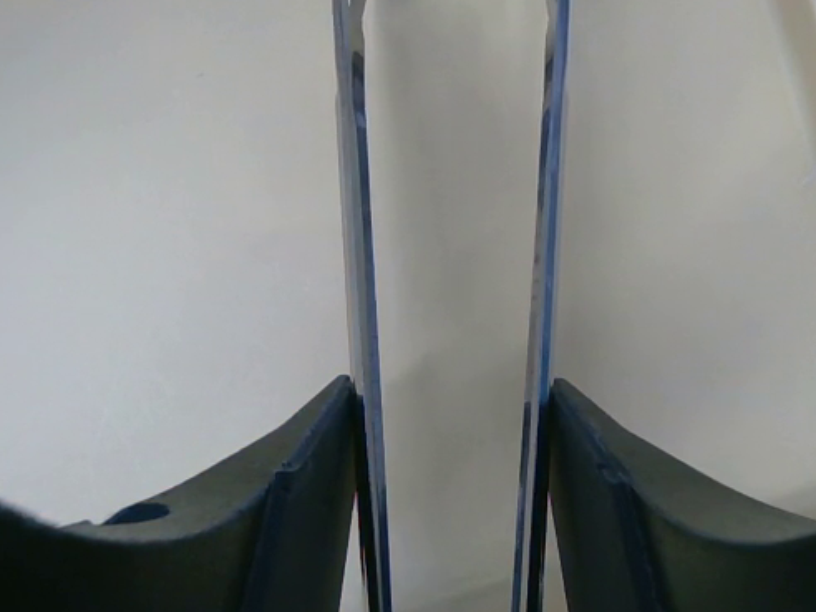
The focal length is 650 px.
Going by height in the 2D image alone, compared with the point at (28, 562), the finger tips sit higher.
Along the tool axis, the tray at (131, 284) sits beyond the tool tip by 0.039 meters.
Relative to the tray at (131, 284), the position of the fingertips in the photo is lower.
